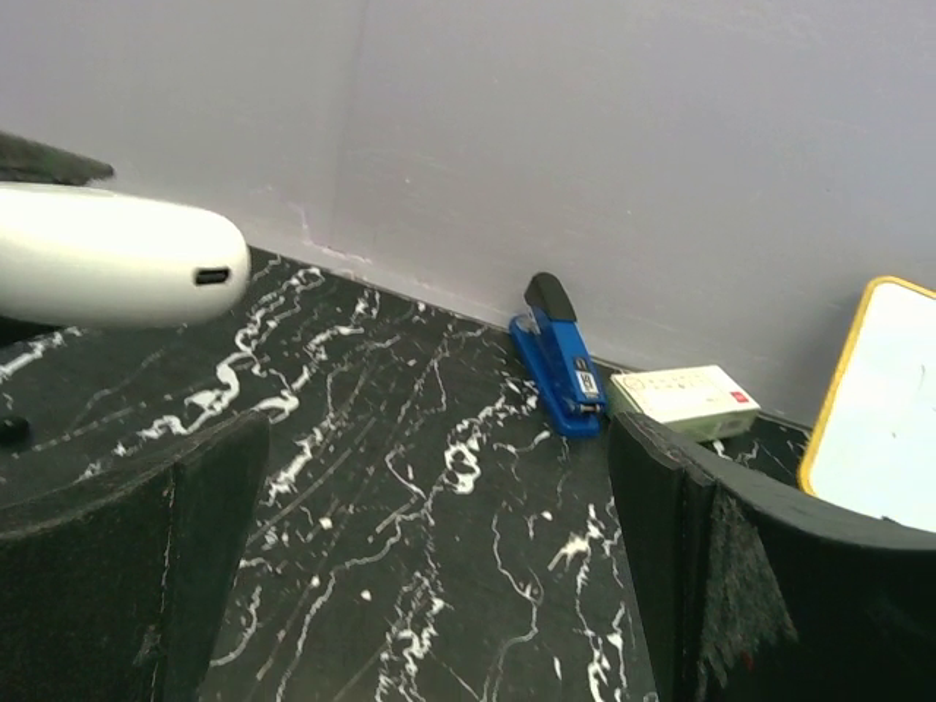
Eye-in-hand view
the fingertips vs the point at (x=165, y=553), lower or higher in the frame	higher
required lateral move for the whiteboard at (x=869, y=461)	right
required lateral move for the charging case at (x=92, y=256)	left
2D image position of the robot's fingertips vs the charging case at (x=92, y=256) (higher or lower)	lower
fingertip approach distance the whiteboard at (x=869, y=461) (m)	0.113
